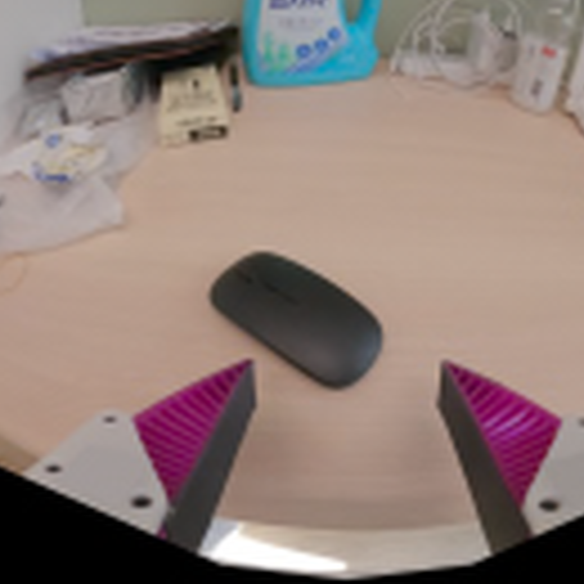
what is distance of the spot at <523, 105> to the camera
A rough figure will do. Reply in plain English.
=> The camera is 415 mm from the spot at <523, 105>.
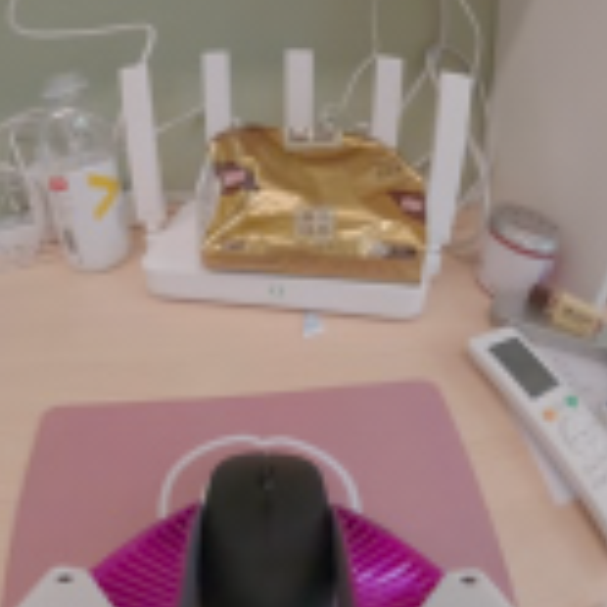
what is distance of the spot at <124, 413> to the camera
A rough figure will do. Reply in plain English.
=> The camera is 241 mm from the spot at <124, 413>.
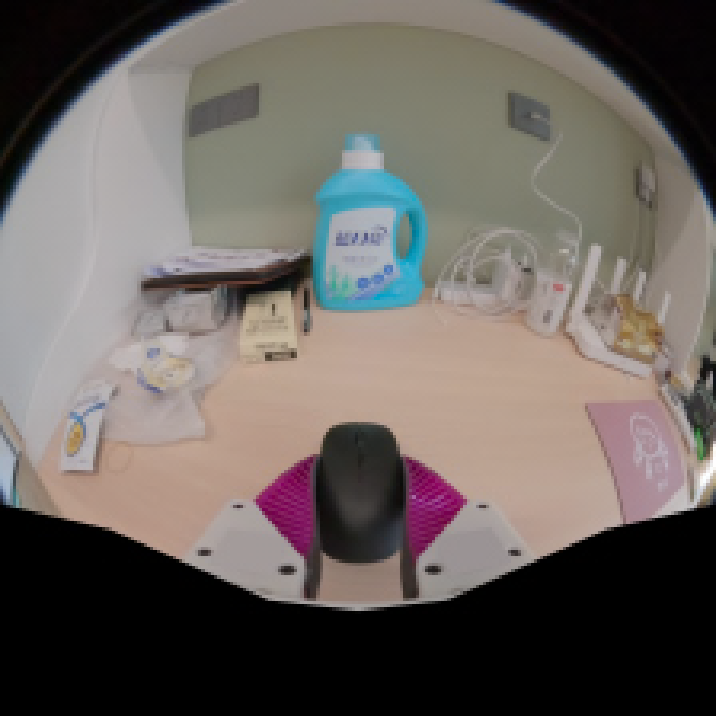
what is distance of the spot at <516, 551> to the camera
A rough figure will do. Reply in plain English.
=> The camera is 63 mm from the spot at <516, 551>.
